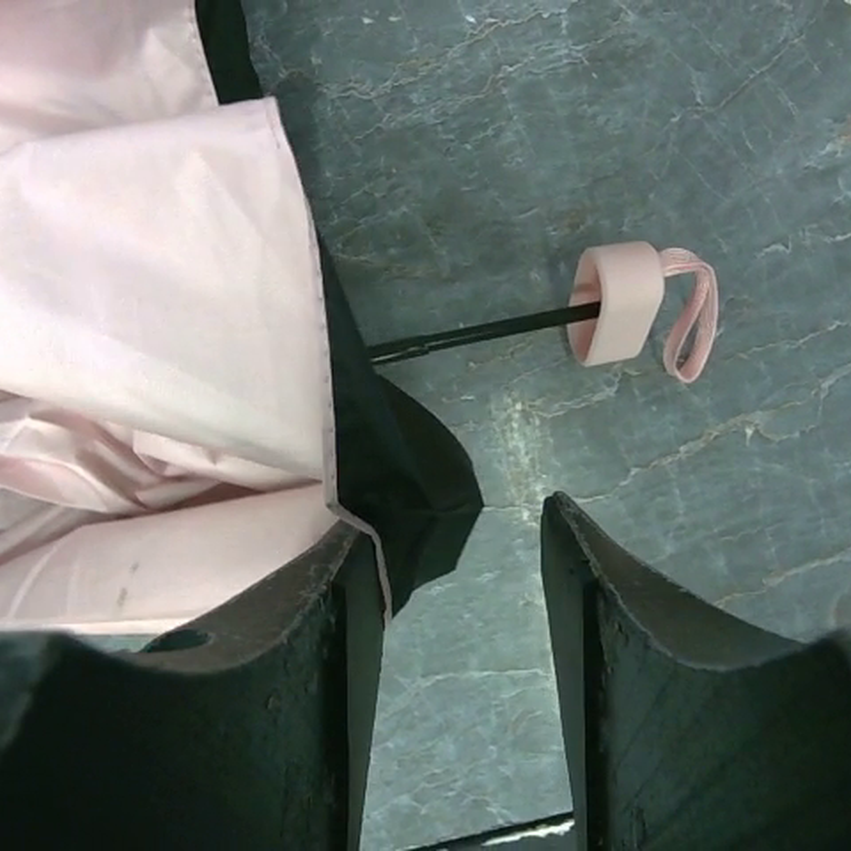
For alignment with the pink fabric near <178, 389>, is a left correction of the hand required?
Yes.

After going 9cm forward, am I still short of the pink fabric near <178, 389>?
No.

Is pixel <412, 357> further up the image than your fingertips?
Yes.

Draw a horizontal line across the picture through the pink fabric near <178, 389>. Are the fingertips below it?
Yes.

